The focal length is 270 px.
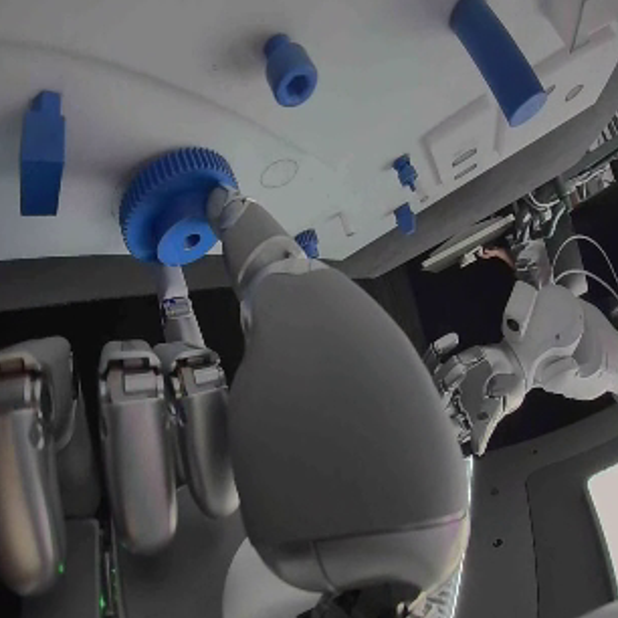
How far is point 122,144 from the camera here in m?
0.078

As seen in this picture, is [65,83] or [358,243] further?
[358,243]

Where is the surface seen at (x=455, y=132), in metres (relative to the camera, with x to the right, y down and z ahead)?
(0.105, -0.096, 0.163)

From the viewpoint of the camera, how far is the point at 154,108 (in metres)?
0.074

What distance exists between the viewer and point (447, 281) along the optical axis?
2.599 m

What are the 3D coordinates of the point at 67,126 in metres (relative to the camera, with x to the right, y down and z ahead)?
(-0.077, -0.051, 0.058)

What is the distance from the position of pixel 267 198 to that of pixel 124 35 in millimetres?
128

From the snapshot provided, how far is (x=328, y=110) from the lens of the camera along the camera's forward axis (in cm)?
10.5

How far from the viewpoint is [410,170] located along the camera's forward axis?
0.187 metres

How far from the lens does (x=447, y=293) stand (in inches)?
103.19

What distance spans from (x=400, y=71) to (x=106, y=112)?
0.375 ft

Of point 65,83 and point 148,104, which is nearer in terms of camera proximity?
point 65,83

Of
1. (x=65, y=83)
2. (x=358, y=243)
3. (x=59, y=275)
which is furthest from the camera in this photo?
(x=358, y=243)

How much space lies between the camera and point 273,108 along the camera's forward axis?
3.51 inches

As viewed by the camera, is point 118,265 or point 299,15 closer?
point 299,15

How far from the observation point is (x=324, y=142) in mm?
122

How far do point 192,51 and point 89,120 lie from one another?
0.140ft

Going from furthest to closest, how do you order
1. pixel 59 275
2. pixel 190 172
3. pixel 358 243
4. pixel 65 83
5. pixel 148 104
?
pixel 358 243 → pixel 59 275 → pixel 190 172 → pixel 148 104 → pixel 65 83

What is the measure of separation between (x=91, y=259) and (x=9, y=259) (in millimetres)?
54

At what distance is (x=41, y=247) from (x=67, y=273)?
4.1 cm

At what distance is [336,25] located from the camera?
0.067 metres

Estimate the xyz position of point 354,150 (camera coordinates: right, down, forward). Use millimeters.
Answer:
(27, -70, 142)

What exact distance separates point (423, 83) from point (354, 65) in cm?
5.6
